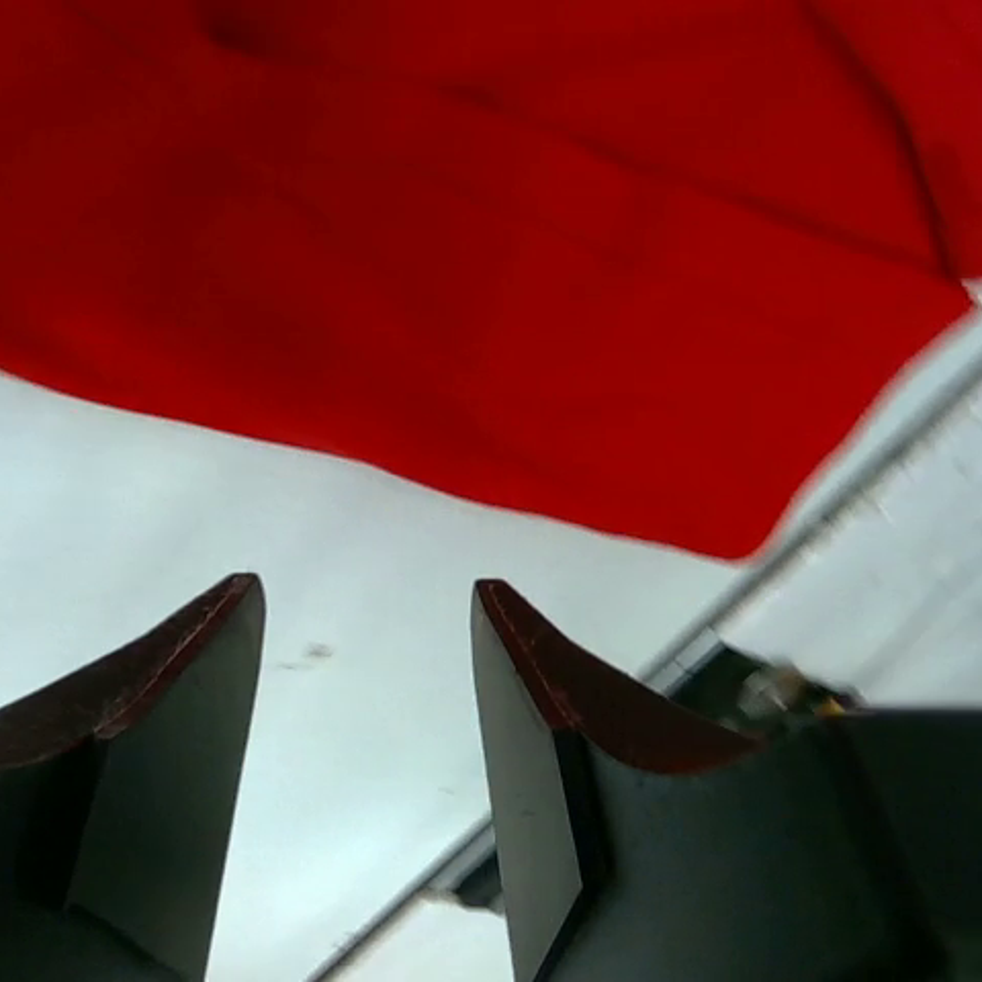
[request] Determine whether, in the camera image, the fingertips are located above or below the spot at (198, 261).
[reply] Below.
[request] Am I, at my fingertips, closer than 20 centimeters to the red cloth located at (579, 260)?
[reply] Yep.
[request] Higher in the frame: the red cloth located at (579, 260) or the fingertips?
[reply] The red cloth located at (579, 260).
